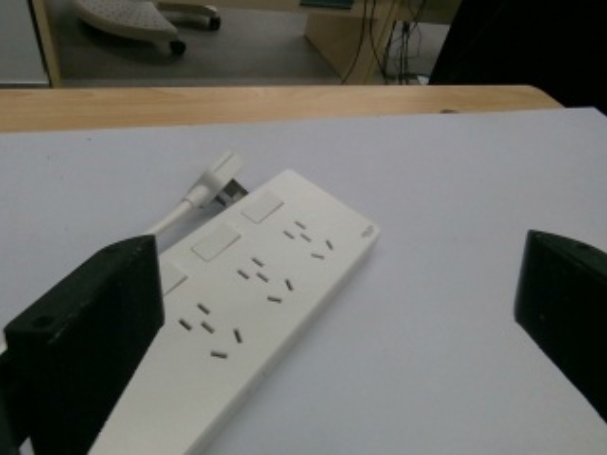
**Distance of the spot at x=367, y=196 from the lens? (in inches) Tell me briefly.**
The spot at x=367, y=196 has a depth from the camera of 13.7 inches.

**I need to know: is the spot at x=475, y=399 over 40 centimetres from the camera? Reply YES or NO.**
NO

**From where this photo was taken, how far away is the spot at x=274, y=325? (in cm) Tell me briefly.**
In camera coordinates, the spot at x=274, y=325 has a depth of 21.6 centimetres.

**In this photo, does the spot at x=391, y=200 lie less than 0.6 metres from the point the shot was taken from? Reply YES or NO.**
YES

